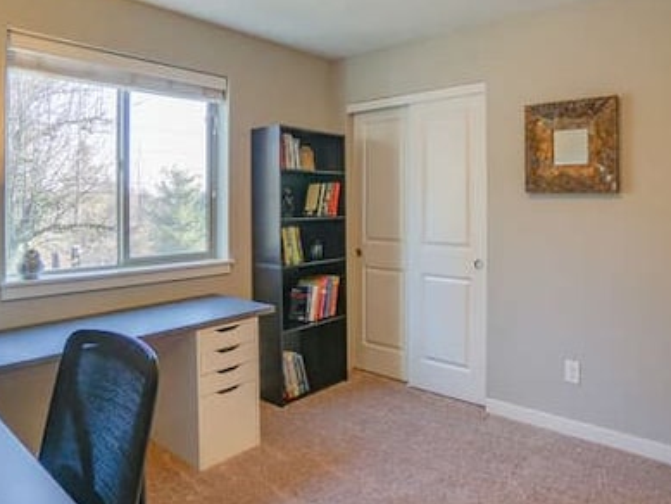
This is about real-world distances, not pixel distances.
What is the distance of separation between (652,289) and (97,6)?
10.4 ft

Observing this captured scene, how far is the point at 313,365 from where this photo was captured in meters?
3.69

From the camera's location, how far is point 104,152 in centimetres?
285

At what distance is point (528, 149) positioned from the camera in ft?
9.02

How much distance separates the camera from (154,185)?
10.0 feet

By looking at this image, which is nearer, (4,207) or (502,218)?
(4,207)

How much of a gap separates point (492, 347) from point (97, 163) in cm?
247

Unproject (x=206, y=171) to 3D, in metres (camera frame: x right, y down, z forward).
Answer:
(-0.80, -0.52, 3.29)

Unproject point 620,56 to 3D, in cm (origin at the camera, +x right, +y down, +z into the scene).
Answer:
(148, -102, 239)

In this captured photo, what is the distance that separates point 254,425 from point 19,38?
218 centimetres

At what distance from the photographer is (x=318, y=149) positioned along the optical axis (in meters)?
3.69

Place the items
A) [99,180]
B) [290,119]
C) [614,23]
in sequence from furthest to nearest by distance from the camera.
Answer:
1. [290,119]
2. [99,180]
3. [614,23]

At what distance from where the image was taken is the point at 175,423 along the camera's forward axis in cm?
274

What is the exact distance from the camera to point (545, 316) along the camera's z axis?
2806 mm

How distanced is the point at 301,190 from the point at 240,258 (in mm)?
641

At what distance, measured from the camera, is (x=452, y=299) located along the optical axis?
332 cm

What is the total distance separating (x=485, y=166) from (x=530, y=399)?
1.40 metres

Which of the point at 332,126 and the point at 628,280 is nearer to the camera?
the point at 628,280

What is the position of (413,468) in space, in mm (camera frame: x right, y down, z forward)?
(386, 1023, 2500)

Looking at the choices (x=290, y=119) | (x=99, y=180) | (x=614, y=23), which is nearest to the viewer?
(x=614, y=23)

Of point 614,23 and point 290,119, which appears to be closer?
point 614,23

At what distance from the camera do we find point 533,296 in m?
2.85

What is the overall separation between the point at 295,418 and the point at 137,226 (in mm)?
1430
